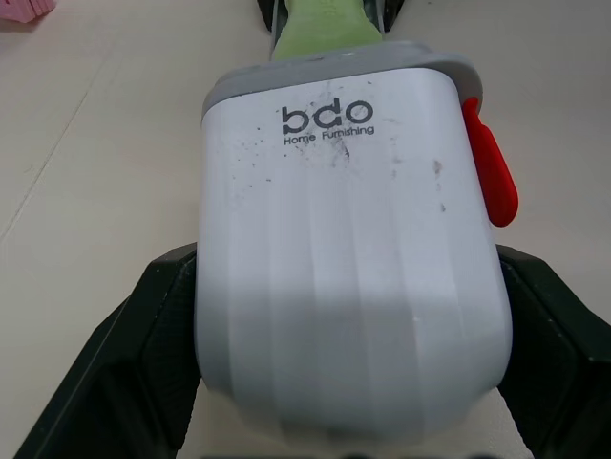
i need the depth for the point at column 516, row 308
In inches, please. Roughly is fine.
3 in

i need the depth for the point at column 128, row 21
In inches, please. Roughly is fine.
10 in

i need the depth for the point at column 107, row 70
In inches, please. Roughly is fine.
9 in

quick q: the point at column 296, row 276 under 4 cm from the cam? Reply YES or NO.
NO

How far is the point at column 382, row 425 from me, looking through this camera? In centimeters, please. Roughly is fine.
6 cm

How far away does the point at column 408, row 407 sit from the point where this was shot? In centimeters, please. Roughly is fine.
6 cm

